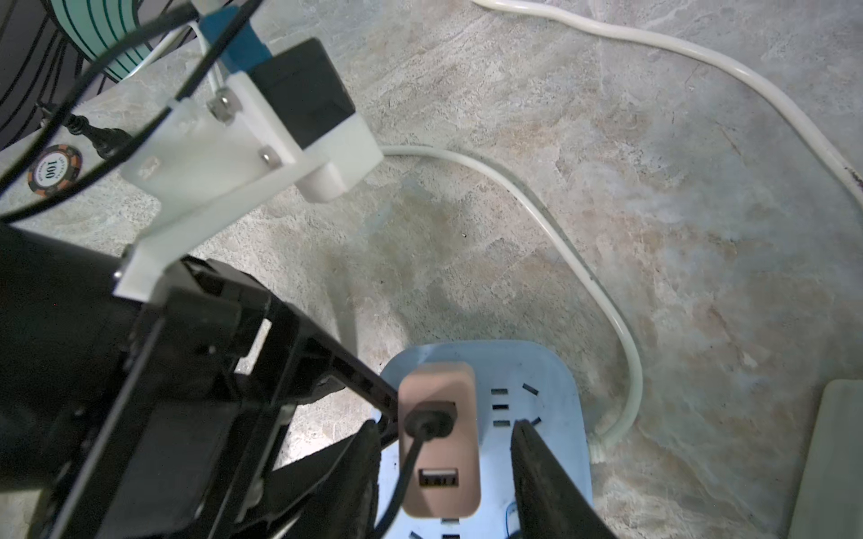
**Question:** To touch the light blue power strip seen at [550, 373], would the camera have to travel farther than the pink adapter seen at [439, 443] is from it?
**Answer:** yes

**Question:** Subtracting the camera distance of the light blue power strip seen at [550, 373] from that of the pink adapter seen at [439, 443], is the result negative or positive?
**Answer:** negative

